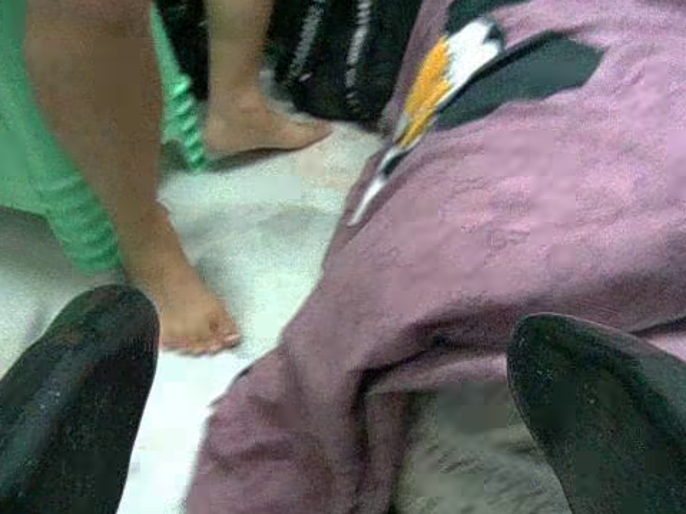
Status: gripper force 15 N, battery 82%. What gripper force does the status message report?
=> 15 N
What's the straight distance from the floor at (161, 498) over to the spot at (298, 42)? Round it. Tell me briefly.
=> Around 82 centimeters, point to point.
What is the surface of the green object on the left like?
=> Ridged in places
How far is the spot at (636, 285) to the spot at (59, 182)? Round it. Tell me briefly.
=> Roughly 75 centimeters in a straight line.
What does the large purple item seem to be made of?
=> It seems to be made of soft, wrinkled fabric.
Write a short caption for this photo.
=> Purple cloth between two dark gripper fingers
